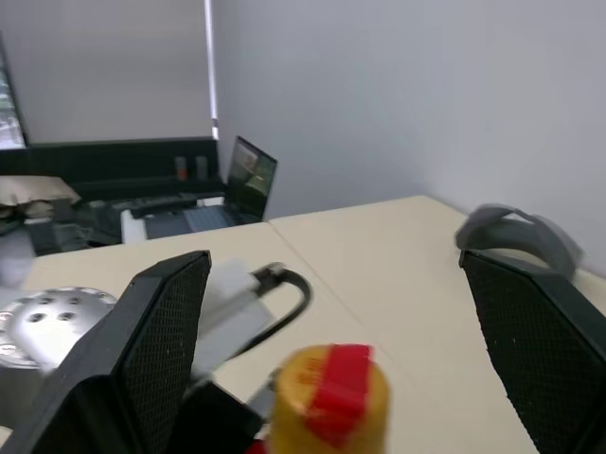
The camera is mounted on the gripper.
How far off is the spot at pixel (176, 393) from whoever took this picture?
Answer:
About 7.6 cm
distance camera the yellow cap
Answer:
About 9.6 cm
